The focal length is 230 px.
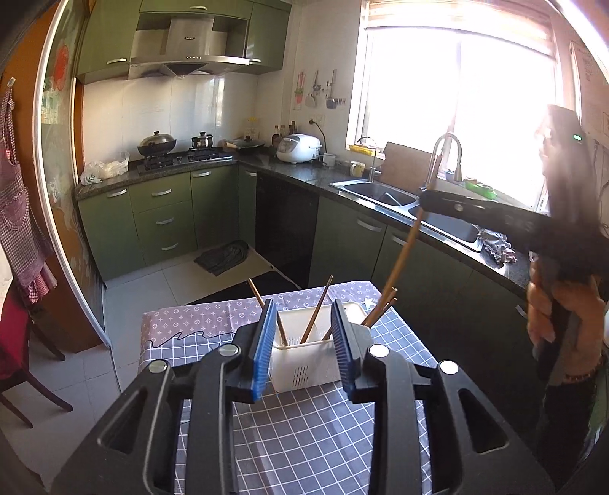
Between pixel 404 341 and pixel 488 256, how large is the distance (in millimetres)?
560

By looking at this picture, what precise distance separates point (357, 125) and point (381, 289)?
1.190m

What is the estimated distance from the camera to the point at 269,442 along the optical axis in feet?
0.874

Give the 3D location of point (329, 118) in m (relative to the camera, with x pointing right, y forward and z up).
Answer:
(0.202, 1.587, 0.996)

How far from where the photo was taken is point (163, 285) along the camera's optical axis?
1.509 metres

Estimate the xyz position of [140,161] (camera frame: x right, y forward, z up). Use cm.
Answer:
(-133.7, 149.6, 72.5)

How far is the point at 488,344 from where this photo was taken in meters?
0.656

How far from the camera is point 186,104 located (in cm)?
157.4

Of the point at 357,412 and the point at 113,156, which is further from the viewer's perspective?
the point at 113,156

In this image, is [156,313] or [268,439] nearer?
[268,439]

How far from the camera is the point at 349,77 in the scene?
1.327m

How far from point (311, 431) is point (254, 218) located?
1592 mm

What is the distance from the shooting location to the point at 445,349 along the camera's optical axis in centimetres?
82.2

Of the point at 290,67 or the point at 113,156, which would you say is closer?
the point at 113,156

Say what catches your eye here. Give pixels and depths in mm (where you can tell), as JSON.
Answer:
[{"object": "white slotted utensil holder", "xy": [304, 361], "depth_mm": 296}, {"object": "double sink", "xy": [403, 200]}, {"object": "checked tablecloth", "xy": [304, 437], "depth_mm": 279}, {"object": "dark mat", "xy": [225, 257], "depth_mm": 1866}]

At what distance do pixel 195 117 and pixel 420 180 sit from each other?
1.884m

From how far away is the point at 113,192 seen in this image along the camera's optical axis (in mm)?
1113

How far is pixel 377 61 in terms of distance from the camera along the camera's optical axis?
1213 mm
